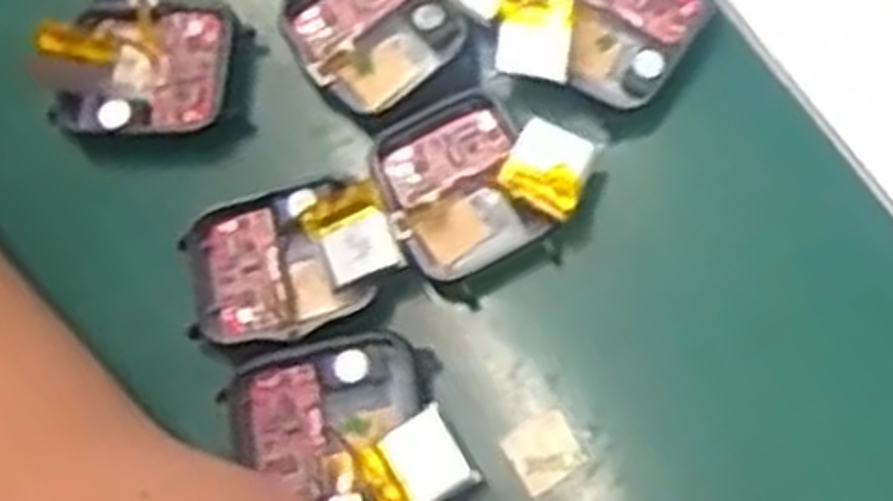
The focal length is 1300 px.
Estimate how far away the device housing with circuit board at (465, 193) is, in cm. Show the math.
Endpoints: (428, 109), (495, 268)
True size ~ 4.2 cm
Apparent size = sqrt((495 - 428)**2 + (268 - 109)**2) = 173 px
Depth = focal length * true size / apparent size = 1300 * 4.2 / 173 = 31.6 cm
